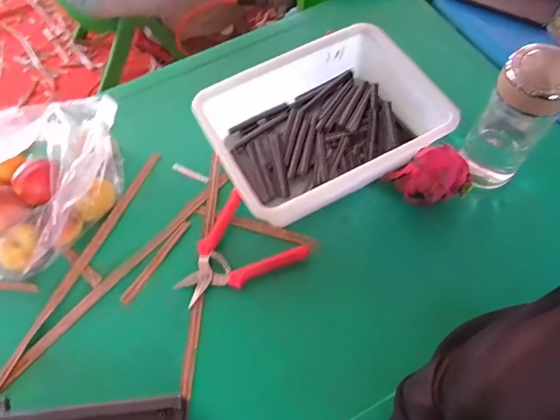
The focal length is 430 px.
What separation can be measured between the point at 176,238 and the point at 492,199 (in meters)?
0.39

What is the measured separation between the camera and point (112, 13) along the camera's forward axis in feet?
3.31

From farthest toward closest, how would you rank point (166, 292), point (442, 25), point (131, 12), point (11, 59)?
point (11, 59)
point (131, 12)
point (442, 25)
point (166, 292)

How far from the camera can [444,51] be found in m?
0.66

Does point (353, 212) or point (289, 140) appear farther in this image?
point (289, 140)

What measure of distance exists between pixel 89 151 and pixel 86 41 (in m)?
1.18

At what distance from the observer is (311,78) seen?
0.60 meters

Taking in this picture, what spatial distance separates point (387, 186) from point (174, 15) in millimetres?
796

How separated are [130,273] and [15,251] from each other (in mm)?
133

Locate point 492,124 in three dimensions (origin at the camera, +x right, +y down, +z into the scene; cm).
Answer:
(24.7, -9.9, 49.5)

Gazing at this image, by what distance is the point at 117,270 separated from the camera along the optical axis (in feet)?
1.64

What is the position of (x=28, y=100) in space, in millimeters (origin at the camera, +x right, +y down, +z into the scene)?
(-789, -343, 1333)

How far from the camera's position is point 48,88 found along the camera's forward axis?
1.35 m

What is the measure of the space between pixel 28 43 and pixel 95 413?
143.0cm

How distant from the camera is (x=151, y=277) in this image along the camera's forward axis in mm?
497

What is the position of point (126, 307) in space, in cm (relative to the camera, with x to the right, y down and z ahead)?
(-17.3, 11.0, 47.8)

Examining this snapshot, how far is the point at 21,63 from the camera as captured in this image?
140.0cm

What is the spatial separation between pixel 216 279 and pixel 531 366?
321 millimetres

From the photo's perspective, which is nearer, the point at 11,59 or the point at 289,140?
the point at 289,140

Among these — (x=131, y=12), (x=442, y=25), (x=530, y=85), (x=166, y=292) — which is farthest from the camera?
(x=131, y=12)

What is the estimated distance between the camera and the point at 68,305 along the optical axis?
0.47 meters

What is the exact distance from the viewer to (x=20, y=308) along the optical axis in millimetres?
477

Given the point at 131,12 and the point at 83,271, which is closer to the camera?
the point at 83,271
